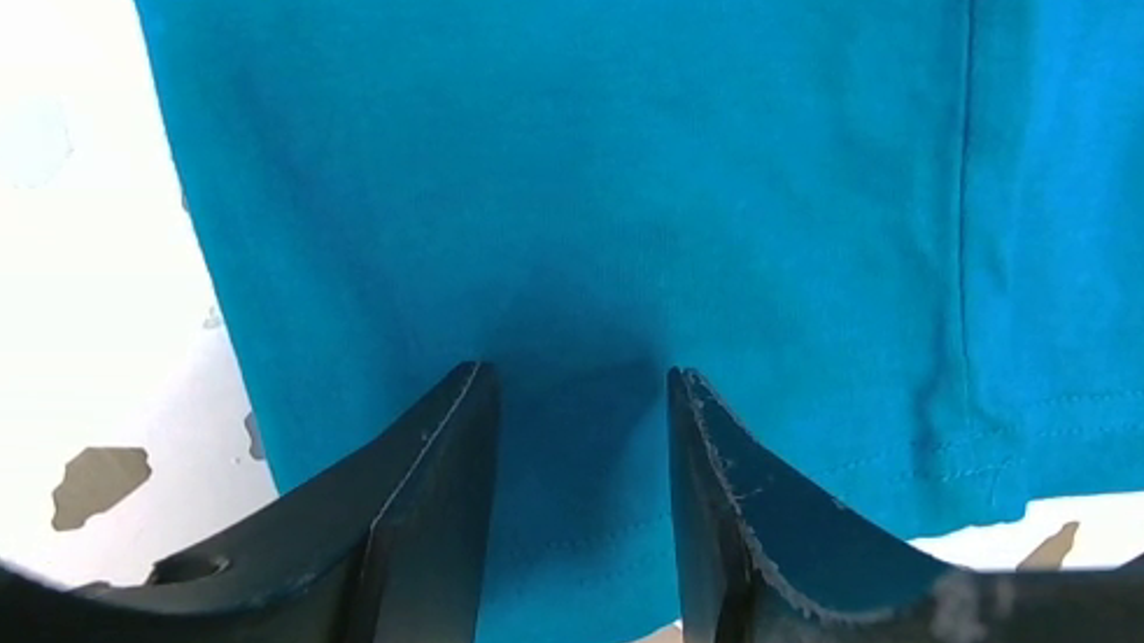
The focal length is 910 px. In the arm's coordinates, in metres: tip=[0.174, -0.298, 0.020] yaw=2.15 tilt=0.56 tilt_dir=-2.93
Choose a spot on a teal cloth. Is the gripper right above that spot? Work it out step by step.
Teal cloth: at (763, 29)
Spot straight below the gripper: (572, 363)
Gap right in the picture ≈ 0.032 m
Gap up in the picture ≈ 0.054 m
Picture right, in the arm's axes = (cos(yaw), sin(yaw)) = (cos(2.15), sin(2.15)) = (-0.547, 0.837)
Picture up, in the arm's axes = (-sin(yaw), cos(yaw)) = (-0.837, -0.547)
Move = gap right * picture right + gap up * picture up = 0.032 * (-0.547, 0.837) + 0.054 * (-0.837, -0.547) = (-0.063, -0.003) m
Target = tip + move = (0.174, -0.298) + (-0.063, -0.003) = (0.111, -0.301) m
Distance to move = sqrt((-0.063)^2 + (-0.003)^2) = 0.063 m
Lined up (within 0.02 m)? 0.063 >= 0.02, so no
